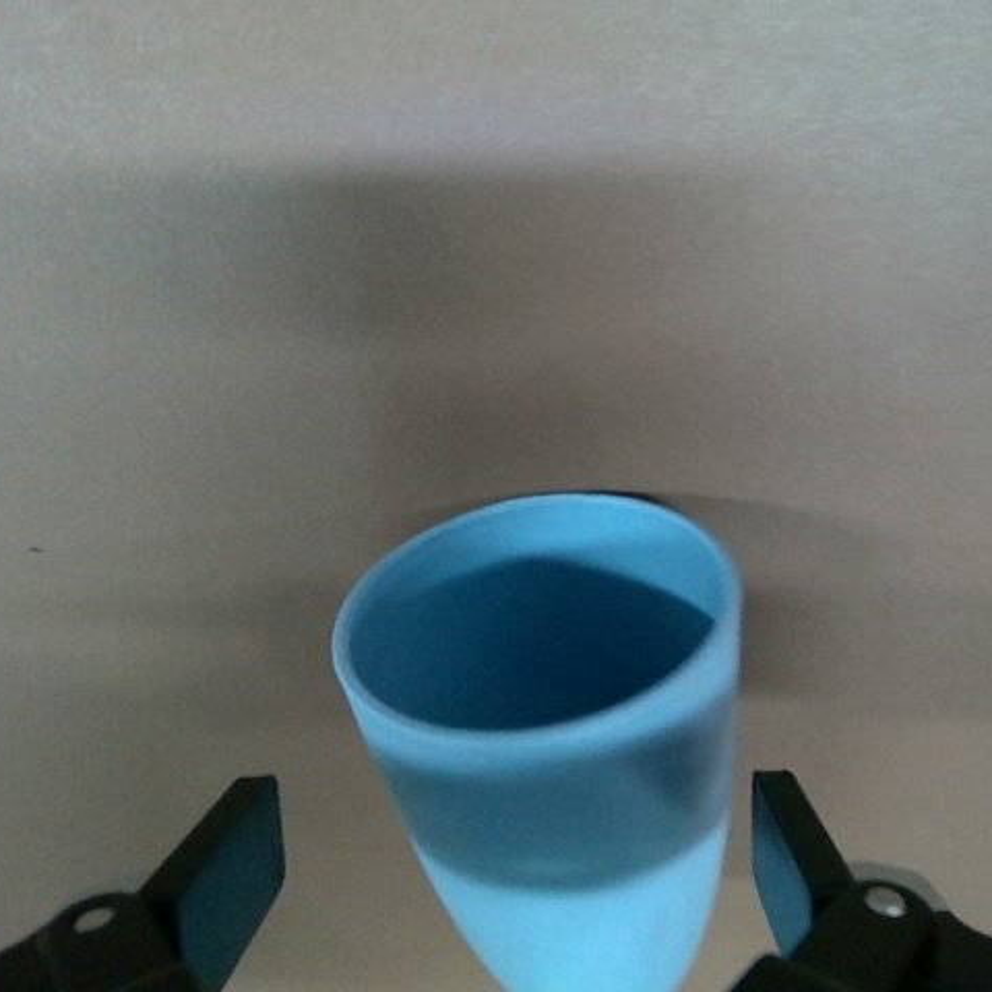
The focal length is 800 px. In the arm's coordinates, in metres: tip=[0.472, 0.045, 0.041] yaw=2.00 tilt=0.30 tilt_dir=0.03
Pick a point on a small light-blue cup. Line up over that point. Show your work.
Small light-blue cup: pixel (536, 656)
Where the gripper would land: (518, 790)
Offset right in the image ~ -0.002 m
Offset up in the image ~ 0.006 m
Image right, in the arm's axes = (cos(yaw), sin(yaw)) = (cos(2.00), sin(2.00)) = (-0.416, 0.909)
Image up, in the arm's axes = (-sin(yaw), cos(yaw)) = (-0.909, -0.416)
Move = offset right * image right + offset up * image up = -0.002 * (-0.416, 0.909) + 0.006 * (-0.909, -0.416) = (-0.005, -0.004) m
Goal = tip + move = (0.472, 0.045) + (-0.005, -0.004) = (0.467, 0.041) m
Length of the move = sqrt((-0.005)**2 + (-0.004)**2) = 0.006 m
Lined up to begin with (within 0.02 m)? 0.006 < 0.02, so yes
